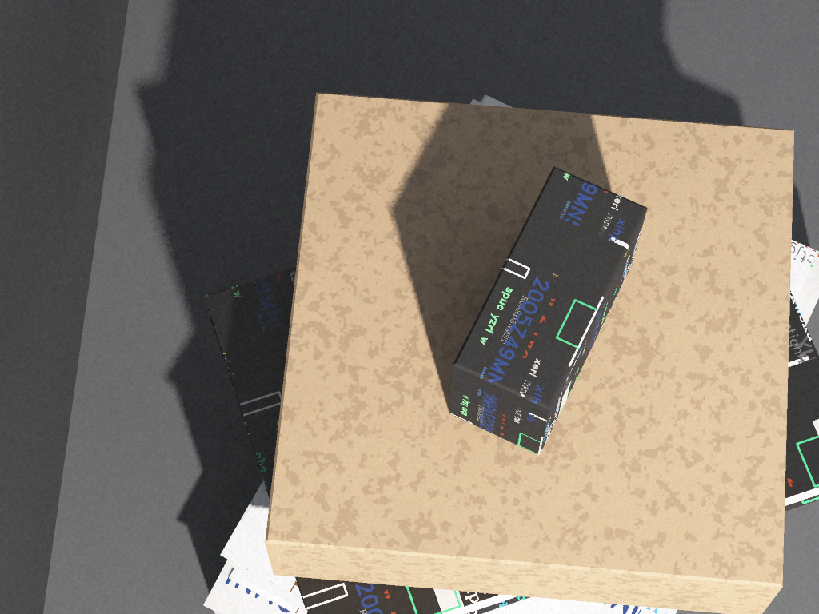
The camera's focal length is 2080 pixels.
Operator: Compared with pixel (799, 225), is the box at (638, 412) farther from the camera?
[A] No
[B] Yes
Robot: A
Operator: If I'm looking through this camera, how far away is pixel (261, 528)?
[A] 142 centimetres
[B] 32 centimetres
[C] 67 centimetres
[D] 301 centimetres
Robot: C
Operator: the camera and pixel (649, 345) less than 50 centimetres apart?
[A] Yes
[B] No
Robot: B
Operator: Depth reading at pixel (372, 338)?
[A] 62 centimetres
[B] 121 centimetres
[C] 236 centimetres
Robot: A
